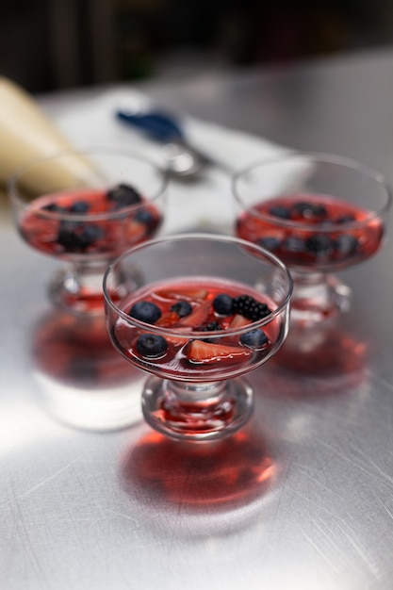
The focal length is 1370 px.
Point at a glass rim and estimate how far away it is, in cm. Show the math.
Pixel: (201, 237)
Opposite edges: (103, 286), (291, 285)
Apparent size = sqrt((291 - 103)**2 + (286 - 285)**2) = 188 px
Actual size ~ 9.8 cm
Distance from the camera = focal length * actual size / apparent size = 1370 * 9.8 / 188 = 71.4 cm
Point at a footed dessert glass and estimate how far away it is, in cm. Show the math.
Pixel: (196, 326)
Opposite edges: (196, 234), (198, 439)
Apparent size = sqrt((198 - 196)**2 + (439 - 234)**2) = 205 px
Actual size ~ 10.8 cm
Distance from the camera = focal length * actual size / apparent size = 1370 * 10.8 / 205 = 72.2 cm
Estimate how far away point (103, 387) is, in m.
0.747
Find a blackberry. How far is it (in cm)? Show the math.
Pixel: (250, 307)
Opposite edges: (233, 301), (268, 315)
Apparent size = sqrt((268 - 233)**2 + (315 - 301)**2) = 38 px
Actual size ~ 1.9 cm
Distance from the camera = focal length * actual size / apparent size = 1370 * 1.9 / 38 = 68.5 cm
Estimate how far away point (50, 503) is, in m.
0.672
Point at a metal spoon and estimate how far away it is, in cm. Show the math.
Pixel: (170, 141)
Opposite edges: (123, 108), (229, 172)
Apparent size = sqrt((229 - 123)**2 + (172 - 108)**2) = 124 px
Actual size ~ 9.0 cm
Distance from the camera = focal length * actual size / apparent size = 1370 * 9.0 / 124 = 99.4 cm
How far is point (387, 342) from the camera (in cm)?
78.9
